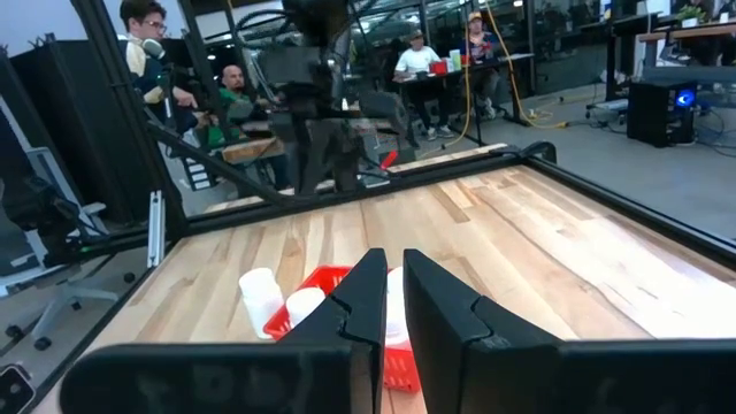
> Point (380, 167) or point (52, 330), which one's closer? Use a full sentence.
Out of point (52, 330) and point (380, 167), closest to the camera is point (380, 167).
> Length of the straight line joining point (671, 69) and point (377, 354) in metres? Use a full sentence.
As the crow flies, point (671, 69) to point (377, 354) is 4.40 m.
> Is point (297, 69) in front of point (671, 69), as seen from the camera? (yes/no)
yes
> For point (377, 354) and point (628, 179), which is farther from the camera? Use a full sentence.
Ranking point (377, 354) and point (628, 179) by depth, the farther comes out as point (628, 179).
